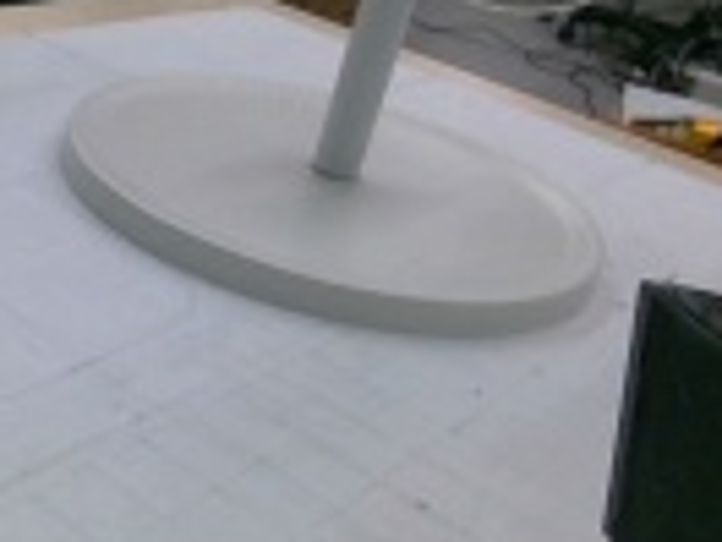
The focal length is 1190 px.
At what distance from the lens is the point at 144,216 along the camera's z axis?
391 mm

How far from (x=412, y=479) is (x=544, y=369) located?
93 millimetres

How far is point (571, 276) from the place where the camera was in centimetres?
43.7

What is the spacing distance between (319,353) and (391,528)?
0.081 metres

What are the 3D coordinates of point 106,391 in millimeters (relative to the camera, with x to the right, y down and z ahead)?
(-68, 32, 311)

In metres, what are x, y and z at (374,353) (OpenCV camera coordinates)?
(0.002, 0.025, 0.373)

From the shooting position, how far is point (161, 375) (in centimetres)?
32.5

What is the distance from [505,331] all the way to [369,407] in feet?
0.265

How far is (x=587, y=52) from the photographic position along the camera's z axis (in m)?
3.781

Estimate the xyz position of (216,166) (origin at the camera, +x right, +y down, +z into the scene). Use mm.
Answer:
(-55, -39, 444)

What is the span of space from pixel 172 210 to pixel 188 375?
87 mm

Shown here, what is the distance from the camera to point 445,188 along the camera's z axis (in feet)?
1.602

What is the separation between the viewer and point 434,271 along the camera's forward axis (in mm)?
410

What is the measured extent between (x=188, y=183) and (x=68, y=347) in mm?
113

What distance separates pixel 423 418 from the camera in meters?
0.345

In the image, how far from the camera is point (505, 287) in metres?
0.413

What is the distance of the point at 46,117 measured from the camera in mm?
478
